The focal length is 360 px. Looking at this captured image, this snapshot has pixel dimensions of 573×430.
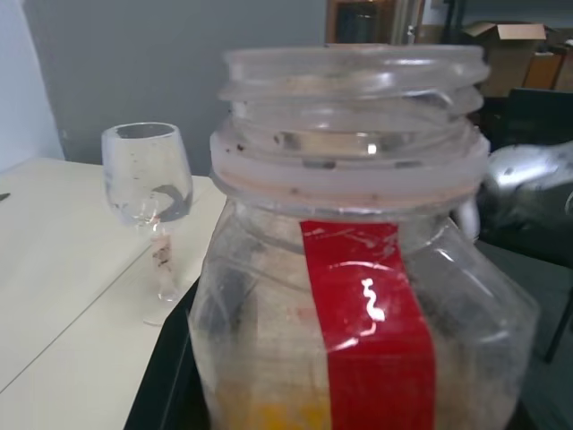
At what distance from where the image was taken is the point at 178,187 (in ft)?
0.953

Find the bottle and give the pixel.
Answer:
[358, 269]

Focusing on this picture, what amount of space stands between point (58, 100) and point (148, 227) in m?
0.600

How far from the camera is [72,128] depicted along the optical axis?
0.735m

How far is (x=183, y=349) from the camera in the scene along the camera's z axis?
6.5 cm

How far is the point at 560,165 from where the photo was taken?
0.923 feet

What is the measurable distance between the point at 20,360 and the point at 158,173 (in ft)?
0.615

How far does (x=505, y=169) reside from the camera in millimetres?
282

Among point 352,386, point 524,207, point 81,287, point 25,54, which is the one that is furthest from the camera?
point 25,54

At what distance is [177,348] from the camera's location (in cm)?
6.5

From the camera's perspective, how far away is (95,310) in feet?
1.080

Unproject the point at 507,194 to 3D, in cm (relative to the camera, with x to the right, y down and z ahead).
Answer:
(17.4, -1.7, 27.4)

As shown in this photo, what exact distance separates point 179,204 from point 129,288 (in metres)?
0.124

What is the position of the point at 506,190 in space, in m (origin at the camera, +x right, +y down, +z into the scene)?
(0.171, -0.021, 0.271)

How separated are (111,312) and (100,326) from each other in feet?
0.061

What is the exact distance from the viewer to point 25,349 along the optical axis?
0.943 ft

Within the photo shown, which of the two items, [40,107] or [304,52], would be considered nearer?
[304,52]

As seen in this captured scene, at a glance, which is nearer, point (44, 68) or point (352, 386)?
point (352, 386)
